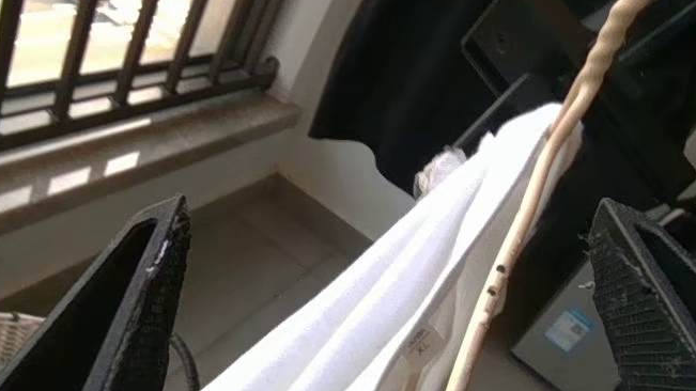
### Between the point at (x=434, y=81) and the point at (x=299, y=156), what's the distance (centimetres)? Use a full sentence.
The direct distance between the point at (x=434, y=81) and the point at (x=299, y=156) works out to 80.3 cm.

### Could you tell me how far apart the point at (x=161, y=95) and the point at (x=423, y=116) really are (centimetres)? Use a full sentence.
The segment joining the point at (x=161, y=95) and the point at (x=423, y=116) has a length of 54.4 cm.

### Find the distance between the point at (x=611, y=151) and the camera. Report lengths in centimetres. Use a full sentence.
By my estimate, the point at (x=611, y=151) is 30.1 cm from the camera.

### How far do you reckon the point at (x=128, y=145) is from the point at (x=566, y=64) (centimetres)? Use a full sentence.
From the point at (x=128, y=145) to the point at (x=566, y=64) it is 97.4 cm.

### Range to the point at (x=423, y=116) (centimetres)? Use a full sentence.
Measured from the camera, the point at (x=423, y=116) is 90.3 cm away.

